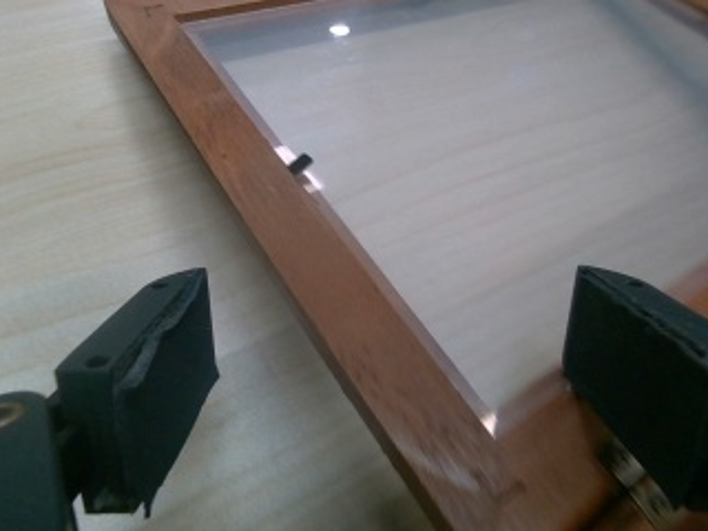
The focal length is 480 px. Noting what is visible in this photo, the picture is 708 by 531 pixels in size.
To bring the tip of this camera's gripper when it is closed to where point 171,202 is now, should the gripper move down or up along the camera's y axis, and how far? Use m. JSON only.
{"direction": "up", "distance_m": 0.027}

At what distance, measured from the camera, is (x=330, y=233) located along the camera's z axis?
0.329 feet

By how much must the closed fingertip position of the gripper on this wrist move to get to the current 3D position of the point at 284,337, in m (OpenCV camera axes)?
(-0.027, 0.013, 0.021)

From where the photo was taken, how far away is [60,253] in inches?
5.09

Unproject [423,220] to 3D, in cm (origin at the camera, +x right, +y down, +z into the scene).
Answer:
(2.4, -1.6, 16.6)

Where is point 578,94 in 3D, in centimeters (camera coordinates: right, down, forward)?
(10.2, -7.8, 22.0)

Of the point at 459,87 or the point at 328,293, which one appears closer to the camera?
the point at 328,293

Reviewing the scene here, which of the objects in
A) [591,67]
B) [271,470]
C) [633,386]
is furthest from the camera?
[591,67]

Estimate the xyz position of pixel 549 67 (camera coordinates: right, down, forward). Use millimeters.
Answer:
(91, -92, 224)

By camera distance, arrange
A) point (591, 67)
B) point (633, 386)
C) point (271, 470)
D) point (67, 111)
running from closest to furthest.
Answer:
point (633, 386)
point (271, 470)
point (67, 111)
point (591, 67)

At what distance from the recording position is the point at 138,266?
0.436ft

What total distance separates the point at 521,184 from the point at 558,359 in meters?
0.07

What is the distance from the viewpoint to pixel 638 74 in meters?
0.24

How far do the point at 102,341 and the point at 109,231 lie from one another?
8.1 centimetres

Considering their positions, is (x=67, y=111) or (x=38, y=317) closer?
(x=38, y=317)

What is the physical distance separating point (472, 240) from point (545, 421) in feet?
0.29

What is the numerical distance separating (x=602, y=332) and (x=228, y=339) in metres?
0.09

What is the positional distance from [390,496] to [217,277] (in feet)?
0.25

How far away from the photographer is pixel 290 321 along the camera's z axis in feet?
0.45

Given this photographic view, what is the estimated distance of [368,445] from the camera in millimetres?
127

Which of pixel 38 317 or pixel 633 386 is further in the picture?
pixel 38 317

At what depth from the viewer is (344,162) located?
0.552 feet

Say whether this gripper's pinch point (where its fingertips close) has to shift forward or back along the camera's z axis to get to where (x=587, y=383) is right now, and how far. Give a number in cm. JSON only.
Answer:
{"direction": "back", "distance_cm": 2.3}

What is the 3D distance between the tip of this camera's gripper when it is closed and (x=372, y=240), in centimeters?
4.6

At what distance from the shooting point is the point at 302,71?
183mm

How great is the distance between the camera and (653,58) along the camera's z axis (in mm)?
251

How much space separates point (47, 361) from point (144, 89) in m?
0.10
